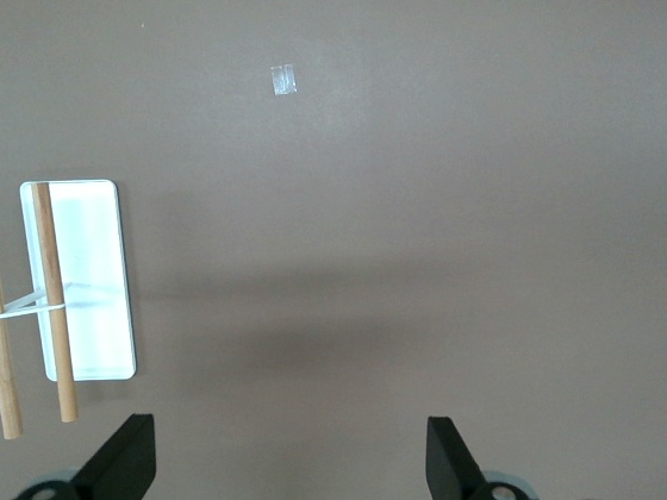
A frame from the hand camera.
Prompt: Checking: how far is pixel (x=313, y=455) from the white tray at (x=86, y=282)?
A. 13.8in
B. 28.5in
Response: A

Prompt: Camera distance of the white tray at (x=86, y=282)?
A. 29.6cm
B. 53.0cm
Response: B

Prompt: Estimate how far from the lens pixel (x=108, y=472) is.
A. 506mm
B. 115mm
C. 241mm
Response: B

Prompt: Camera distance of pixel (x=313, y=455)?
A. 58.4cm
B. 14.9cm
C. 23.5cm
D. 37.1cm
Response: A

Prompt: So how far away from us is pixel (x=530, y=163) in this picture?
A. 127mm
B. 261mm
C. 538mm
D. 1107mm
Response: C

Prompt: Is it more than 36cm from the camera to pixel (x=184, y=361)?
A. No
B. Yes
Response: B

